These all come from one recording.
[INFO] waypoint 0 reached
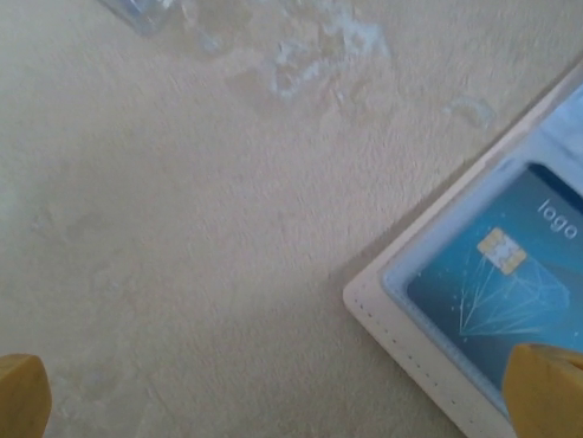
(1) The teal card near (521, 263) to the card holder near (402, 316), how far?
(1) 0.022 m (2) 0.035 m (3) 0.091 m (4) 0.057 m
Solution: 2
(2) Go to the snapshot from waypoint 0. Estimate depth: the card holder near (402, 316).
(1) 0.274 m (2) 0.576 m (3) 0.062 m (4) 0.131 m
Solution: 4
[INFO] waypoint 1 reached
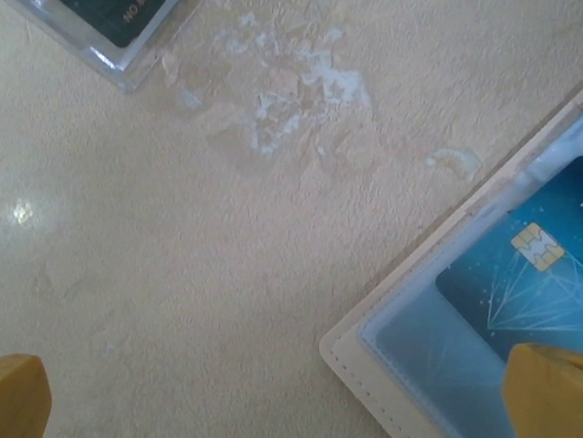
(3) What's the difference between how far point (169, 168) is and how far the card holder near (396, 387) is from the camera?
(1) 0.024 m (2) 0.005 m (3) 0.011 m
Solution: 1
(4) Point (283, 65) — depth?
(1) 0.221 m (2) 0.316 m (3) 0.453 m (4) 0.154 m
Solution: 4
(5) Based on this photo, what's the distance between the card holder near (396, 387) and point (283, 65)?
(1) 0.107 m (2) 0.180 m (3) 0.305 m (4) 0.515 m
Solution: 1
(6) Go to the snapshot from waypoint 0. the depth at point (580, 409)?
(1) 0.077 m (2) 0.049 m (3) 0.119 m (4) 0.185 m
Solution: 1
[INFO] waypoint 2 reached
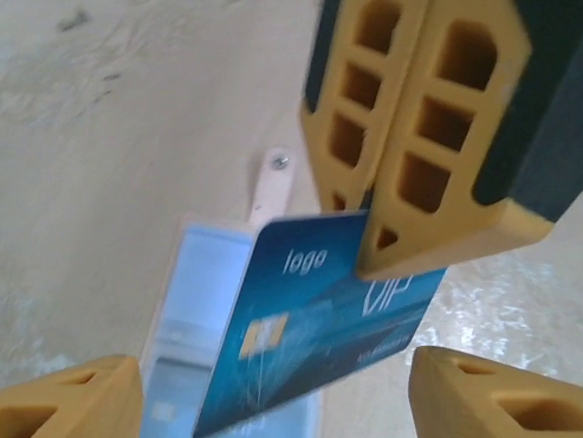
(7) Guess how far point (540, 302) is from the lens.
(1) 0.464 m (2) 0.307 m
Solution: 2
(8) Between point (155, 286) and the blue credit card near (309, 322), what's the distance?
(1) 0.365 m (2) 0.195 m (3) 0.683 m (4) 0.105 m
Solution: 2
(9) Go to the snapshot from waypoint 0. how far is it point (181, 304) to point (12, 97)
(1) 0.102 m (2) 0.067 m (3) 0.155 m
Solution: 1
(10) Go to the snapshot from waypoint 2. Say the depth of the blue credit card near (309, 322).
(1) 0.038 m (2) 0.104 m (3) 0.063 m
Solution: 2
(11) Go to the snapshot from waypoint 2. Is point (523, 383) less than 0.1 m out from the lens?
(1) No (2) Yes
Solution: 2
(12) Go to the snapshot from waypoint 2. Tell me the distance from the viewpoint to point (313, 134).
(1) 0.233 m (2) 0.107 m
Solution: 2
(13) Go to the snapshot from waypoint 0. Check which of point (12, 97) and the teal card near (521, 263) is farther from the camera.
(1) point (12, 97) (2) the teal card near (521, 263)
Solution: 1
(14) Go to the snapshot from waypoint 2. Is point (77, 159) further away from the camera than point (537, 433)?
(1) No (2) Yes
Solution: 2
